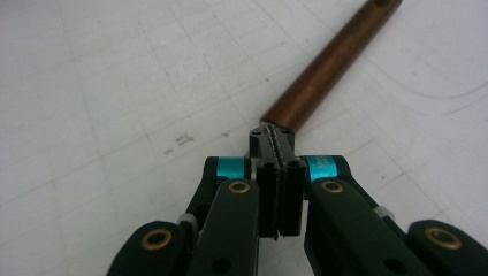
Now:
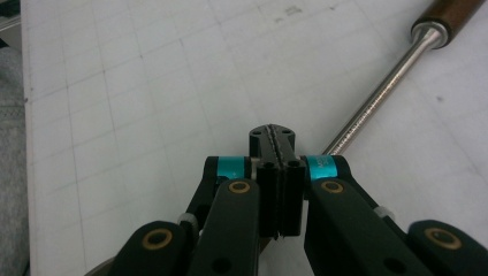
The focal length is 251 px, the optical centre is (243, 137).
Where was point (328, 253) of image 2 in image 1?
on the gripper
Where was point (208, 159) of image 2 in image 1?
on the gripper
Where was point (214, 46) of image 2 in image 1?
[92, 189]
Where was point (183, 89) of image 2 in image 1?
[46, 253]
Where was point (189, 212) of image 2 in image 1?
on the gripper
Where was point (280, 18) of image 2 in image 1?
[169, 150]
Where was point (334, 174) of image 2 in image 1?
on the gripper
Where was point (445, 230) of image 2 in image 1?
on the gripper
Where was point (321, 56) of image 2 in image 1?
hidden
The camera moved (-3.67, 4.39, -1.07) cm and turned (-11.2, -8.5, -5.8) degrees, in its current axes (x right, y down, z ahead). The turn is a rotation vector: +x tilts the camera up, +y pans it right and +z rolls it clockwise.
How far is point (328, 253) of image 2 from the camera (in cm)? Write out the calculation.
In image 1: it moves with the camera, so can't triangulate
Depth ≈ 5.9 cm
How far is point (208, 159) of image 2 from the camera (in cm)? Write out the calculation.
In image 1: it moves with the camera, so can't triangulate
Depth ≈ 8.5 cm
